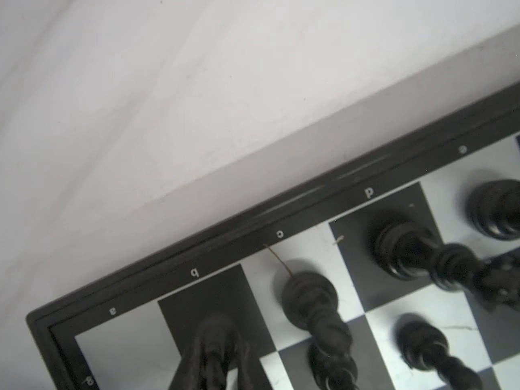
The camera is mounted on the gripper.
Rotating the image by a half turn, which half holds the black pawn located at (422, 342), right or left?
left
Looking from the camera, where would a wedge on the black pawn stop it from drifting sideways into the black chessman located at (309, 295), left or right?
left
Suppose the image is mirrored so that its top and bottom trade places. Is the board located at (112, 335) then on the left or right side?
left
